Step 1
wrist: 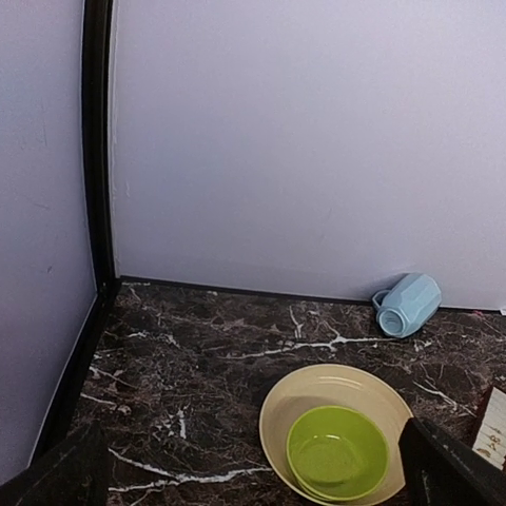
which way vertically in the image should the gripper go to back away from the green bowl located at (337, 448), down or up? Up
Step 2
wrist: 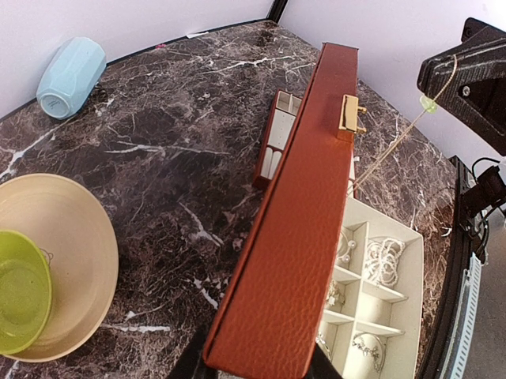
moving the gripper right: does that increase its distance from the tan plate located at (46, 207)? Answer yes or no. Yes
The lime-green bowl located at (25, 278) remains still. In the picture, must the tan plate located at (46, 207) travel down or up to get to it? Down
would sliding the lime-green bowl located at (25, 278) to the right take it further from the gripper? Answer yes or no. No
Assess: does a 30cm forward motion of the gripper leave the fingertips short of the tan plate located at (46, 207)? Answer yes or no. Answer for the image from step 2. No
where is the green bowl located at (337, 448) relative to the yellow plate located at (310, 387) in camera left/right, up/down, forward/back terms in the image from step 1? Right: 2.2cm, then down: 4.9cm, then back: 7.7cm
